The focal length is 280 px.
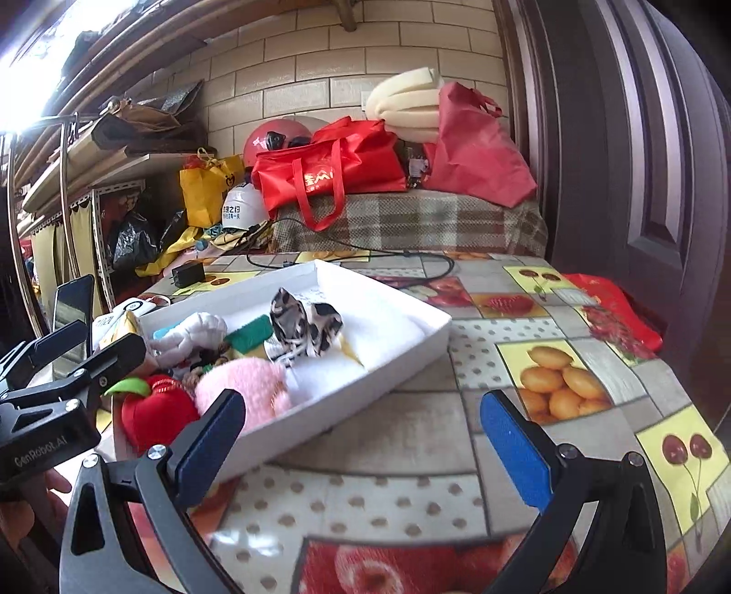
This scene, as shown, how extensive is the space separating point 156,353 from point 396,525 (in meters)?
0.23

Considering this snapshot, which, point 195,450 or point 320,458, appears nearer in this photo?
point 195,450

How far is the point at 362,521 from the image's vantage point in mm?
121

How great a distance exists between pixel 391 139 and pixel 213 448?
0.74 m

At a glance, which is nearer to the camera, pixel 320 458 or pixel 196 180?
pixel 320 458

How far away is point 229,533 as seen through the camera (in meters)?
0.11

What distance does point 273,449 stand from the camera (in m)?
0.16

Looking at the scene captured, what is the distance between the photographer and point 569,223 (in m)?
0.54

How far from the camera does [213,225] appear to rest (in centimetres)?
78.6

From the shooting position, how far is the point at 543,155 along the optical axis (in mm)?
544

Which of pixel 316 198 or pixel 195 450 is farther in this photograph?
pixel 316 198

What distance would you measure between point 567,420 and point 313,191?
0.63 metres

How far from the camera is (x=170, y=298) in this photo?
41.4 centimetres

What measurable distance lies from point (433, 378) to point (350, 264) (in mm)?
328

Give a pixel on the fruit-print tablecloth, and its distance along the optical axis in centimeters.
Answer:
(548, 366), 22.3 centimeters

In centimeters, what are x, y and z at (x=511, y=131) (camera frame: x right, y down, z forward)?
(49.3, -58.3, 69.2)

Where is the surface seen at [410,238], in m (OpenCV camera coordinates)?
(0.114, -0.166, 0.646)

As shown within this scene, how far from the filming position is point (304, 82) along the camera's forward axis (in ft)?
2.44
